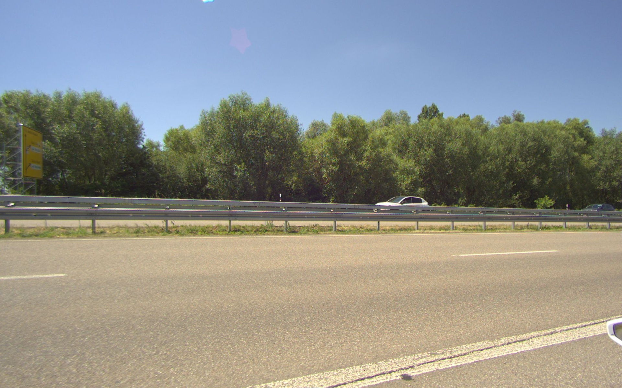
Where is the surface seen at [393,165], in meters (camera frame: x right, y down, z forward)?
(9.25, -3.47, 36.79)

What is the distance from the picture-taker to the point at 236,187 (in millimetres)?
27847

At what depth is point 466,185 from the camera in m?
43.3

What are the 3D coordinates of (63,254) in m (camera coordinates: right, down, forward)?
(-4.72, 1.07, 6.03)

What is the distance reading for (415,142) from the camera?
1610 inches

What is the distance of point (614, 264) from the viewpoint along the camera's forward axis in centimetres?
719

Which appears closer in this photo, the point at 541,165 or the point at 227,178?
the point at 227,178

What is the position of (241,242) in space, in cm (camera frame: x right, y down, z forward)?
(-184, 114, 812)

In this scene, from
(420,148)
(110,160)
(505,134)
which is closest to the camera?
(110,160)

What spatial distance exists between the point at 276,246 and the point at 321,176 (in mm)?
25483

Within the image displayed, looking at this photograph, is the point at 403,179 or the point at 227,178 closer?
the point at 227,178

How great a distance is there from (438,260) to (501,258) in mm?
1609

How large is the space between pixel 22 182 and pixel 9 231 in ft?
77.9

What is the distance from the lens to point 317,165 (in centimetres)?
3474

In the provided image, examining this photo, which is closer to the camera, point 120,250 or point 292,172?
point 120,250

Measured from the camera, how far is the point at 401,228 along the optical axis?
12.7m

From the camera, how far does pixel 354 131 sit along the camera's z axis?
31.2 meters

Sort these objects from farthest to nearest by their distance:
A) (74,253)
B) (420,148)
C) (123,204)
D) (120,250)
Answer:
(420,148), (123,204), (120,250), (74,253)

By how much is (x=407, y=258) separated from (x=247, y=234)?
4.87 meters

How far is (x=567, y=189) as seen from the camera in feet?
177

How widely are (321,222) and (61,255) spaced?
8.82 meters

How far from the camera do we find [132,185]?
92.8ft

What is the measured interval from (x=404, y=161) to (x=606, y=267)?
1096 inches
